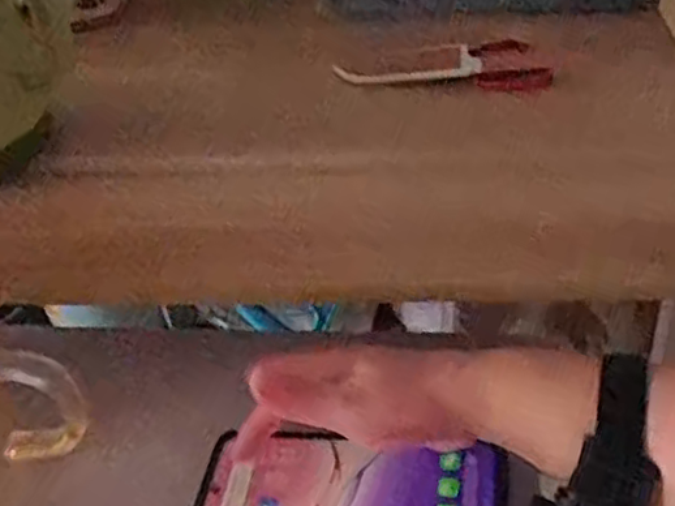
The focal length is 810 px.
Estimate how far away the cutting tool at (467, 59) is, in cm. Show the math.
Edge pixels: (331, 66), (550, 66)
Actual span across the line of sight ≈ 17.6 cm
Apparent span = 550 − 331 = 219 px
Depth = focal length × actual span / apparent span = 810 × 17.6 / 219 = 65.1 cm
